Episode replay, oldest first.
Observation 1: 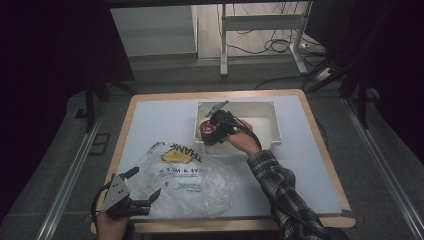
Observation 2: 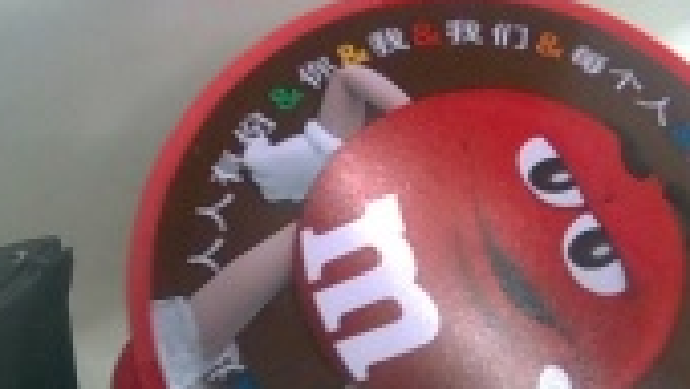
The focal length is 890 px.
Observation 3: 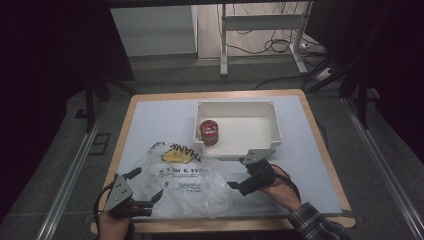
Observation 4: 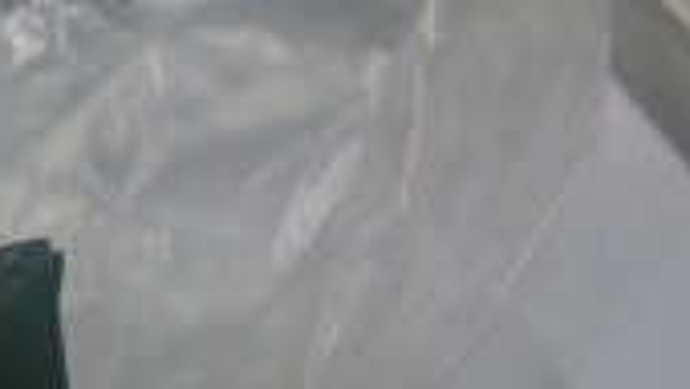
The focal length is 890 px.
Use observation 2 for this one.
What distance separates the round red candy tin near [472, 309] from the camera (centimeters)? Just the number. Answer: 8
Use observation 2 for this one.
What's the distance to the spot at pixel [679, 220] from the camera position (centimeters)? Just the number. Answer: 8
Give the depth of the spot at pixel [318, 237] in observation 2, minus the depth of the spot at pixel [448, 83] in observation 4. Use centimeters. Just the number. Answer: -6
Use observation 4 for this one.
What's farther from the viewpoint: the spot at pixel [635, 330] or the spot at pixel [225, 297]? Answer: spot at pixel [635, 330]
